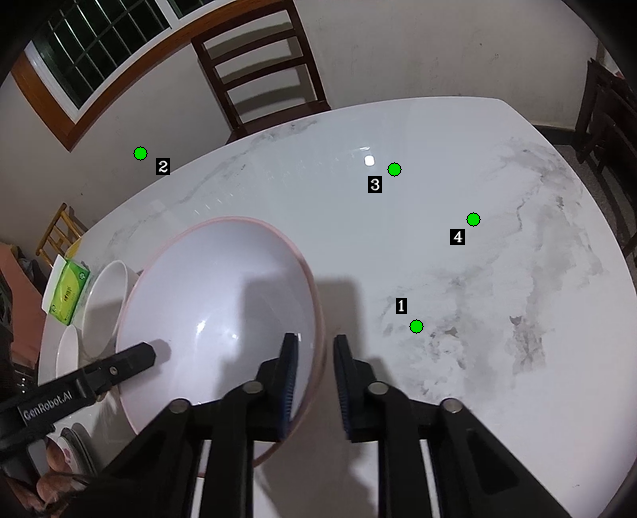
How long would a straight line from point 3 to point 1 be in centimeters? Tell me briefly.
Around 16.8 cm.
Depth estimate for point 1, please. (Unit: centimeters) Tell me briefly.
Roughly 16.2 cm.
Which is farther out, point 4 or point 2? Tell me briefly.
Point 2 sits farther back.
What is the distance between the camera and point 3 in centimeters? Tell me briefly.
It's 23.5 cm away.
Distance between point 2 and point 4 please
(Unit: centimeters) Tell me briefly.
122.4 cm
